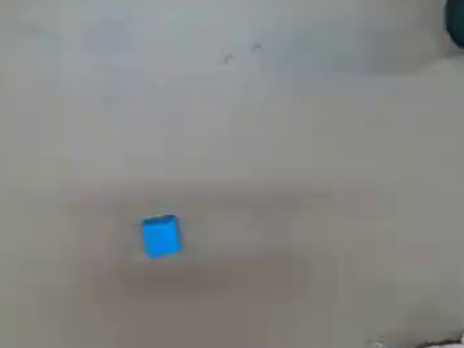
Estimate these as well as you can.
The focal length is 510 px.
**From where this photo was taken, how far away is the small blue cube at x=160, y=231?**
21.6 inches

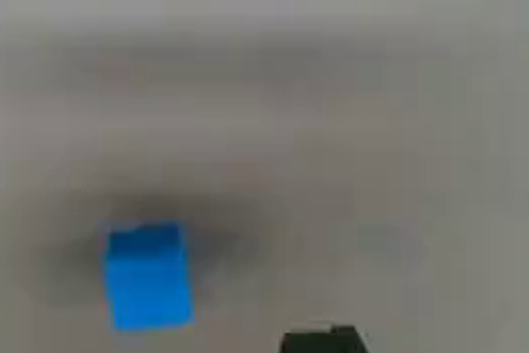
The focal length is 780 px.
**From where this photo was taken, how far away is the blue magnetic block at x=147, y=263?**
13.3 inches

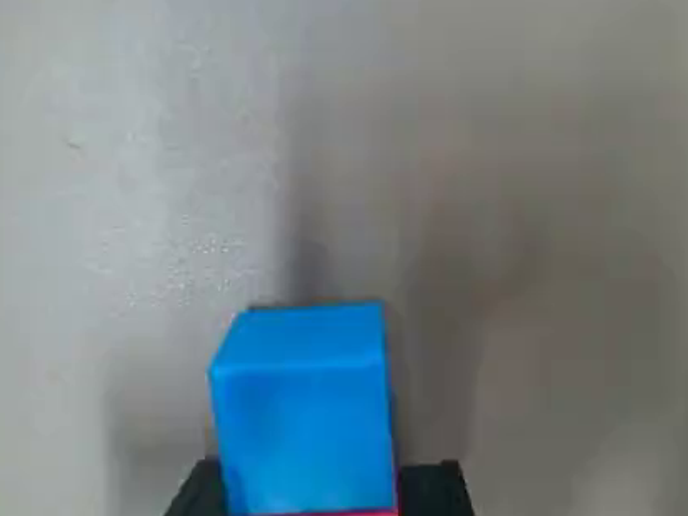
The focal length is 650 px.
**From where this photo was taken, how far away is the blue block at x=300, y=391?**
4.9 inches

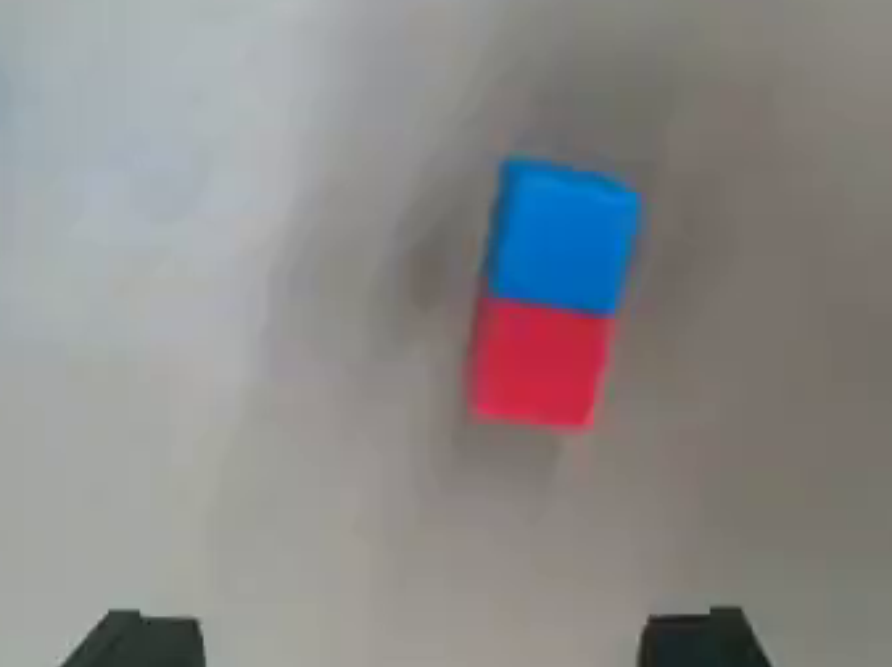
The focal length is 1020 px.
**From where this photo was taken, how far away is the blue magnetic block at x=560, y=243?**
10.6 inches

